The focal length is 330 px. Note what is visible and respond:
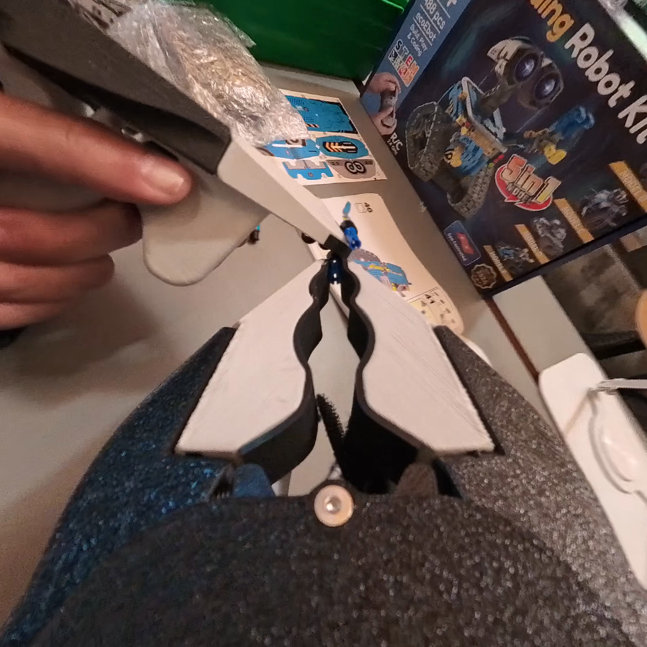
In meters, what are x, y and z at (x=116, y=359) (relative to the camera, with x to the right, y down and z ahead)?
(-0.117, 0.019, 0.194)

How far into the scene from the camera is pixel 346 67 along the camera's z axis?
41.1cm

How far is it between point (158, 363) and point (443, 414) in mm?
181

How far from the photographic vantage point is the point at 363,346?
10.1 centimetres

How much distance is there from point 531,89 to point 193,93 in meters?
0.29

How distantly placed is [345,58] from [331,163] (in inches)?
6.79

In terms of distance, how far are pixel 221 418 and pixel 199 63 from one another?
0.29 m

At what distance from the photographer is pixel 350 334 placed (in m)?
0.11

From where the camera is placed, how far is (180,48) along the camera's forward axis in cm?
24.1

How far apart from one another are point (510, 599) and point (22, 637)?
0.06 meters

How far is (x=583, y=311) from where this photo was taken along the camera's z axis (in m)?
2.09

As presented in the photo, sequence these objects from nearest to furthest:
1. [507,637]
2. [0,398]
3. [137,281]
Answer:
[507,637] → [0,398] → [137,281]

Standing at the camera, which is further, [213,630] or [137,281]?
[137,281]

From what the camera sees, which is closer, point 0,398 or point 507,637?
point 507,637

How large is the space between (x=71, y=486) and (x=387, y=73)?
48.2 cm

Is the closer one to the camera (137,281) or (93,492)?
(93,492)

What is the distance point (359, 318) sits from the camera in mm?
100

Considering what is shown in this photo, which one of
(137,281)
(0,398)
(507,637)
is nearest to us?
(507,637)

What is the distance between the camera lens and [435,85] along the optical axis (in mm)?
336

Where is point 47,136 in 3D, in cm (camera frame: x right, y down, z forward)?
(-7.7, -5.3, 9.0)

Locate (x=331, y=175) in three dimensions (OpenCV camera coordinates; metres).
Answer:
(0.009, -0.161, 0.341)

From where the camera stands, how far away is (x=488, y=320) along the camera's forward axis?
1.249 feet

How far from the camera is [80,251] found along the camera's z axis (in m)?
0.12
